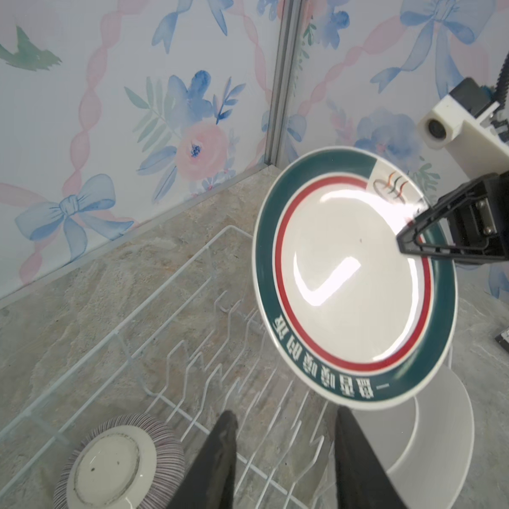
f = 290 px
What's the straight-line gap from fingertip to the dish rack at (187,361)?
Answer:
335mm
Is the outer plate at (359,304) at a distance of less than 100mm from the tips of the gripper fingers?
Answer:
No
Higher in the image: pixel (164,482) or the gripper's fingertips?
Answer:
The gripper's fingertips
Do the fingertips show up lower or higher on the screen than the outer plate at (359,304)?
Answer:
Lower
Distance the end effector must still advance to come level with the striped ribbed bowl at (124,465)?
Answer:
85mm
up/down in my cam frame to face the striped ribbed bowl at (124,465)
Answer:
Down
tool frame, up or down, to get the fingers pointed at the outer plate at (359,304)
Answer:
Down
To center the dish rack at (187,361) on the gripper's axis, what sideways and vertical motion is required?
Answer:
Left: 126mm and down: 204mm
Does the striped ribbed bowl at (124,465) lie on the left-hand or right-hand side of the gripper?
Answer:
Left
